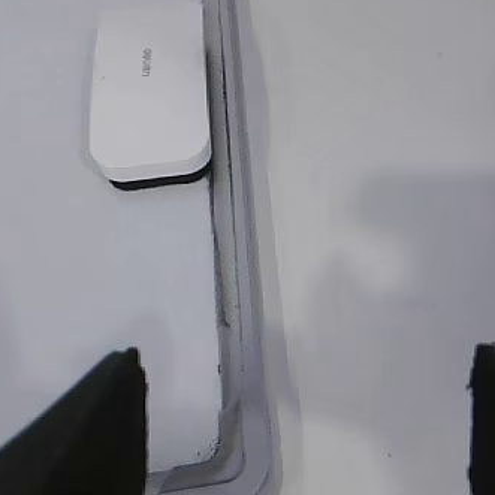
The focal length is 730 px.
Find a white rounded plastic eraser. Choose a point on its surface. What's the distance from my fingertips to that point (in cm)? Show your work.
Where the fingertips would meet: pixel (304, 394), depth ~ 12.1 cm
White rounded plastic eraser: pixel (150, 87), depth ~ 39.2 cm
Forward = object depth - fingertip depth = 39.2 - 12.1 = 27.1 cm
Right of the fingertips ~ -8.5 cm
Down from the fingertips ~ -10.7 cm
Distance = sqrt(forward**2 + right**2 + down**2) = sqrt(27.1**2 + (-8.5)**2 + (-10.7)**2) = 30.4 cm
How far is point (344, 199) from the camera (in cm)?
39.4
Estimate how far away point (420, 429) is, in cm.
31.9
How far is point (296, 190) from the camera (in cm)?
39.9
